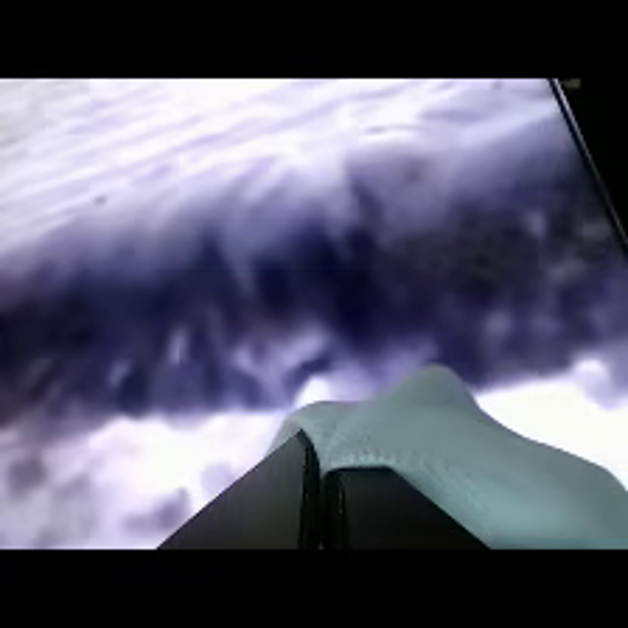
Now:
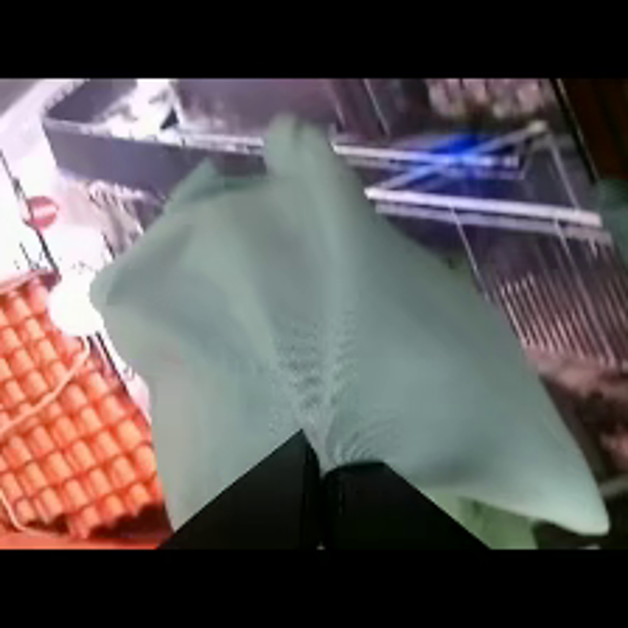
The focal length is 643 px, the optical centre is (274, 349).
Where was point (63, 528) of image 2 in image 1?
out of view
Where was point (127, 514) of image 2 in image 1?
out of view
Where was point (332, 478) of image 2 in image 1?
on the gripper
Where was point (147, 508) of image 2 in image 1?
out of view
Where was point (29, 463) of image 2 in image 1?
out of view
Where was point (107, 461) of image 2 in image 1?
out of view
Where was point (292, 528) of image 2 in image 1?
on the gripper
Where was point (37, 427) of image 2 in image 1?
out of view
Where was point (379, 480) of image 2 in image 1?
on the gripper
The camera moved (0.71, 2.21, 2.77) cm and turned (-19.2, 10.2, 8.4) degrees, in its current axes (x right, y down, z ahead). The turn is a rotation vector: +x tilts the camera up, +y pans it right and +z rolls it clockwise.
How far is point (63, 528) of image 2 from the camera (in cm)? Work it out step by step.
Match in image 1: out of view, so can't triangulate
Estimated depth ≈ 50.3 cm
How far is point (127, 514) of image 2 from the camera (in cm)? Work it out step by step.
Match in image 1: out of view, so can't triangulate
Estimated depth ≈ 50.2 cm
